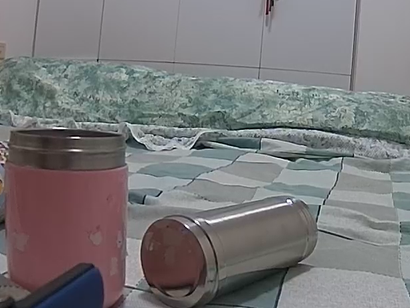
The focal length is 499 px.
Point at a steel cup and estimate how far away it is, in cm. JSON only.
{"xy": [226, 250], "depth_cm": 32.0}
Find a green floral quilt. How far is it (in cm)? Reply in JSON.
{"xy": [267, 103], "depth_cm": 116.7}
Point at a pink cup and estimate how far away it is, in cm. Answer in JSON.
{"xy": [66, 214], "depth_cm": 27.5}
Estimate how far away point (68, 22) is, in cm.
244.0
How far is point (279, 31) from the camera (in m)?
2.277
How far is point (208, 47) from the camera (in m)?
2.334
